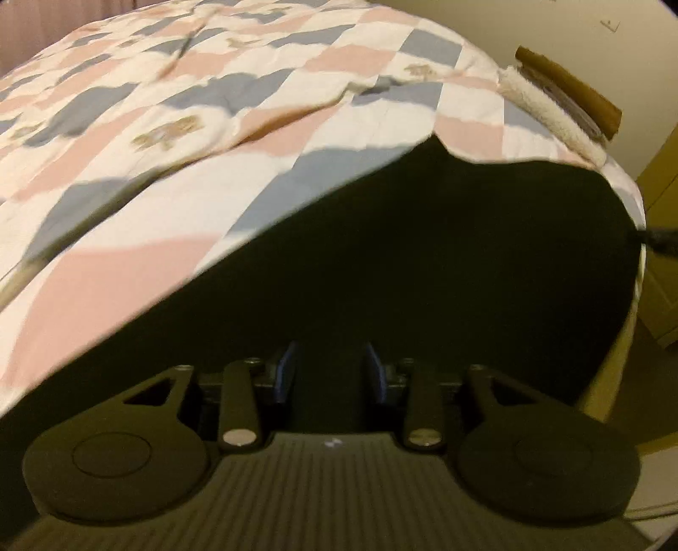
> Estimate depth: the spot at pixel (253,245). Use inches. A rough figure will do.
The spot at pixel (253,245) sits about 8 in away.
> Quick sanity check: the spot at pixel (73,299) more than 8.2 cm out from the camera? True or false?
true
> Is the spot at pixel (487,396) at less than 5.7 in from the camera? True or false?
true
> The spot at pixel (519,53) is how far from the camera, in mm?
Its depth is about 451 mm.
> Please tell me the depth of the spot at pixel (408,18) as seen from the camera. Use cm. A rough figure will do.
About 56 cm.
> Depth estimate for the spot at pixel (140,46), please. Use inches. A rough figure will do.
Roughly 17 in.
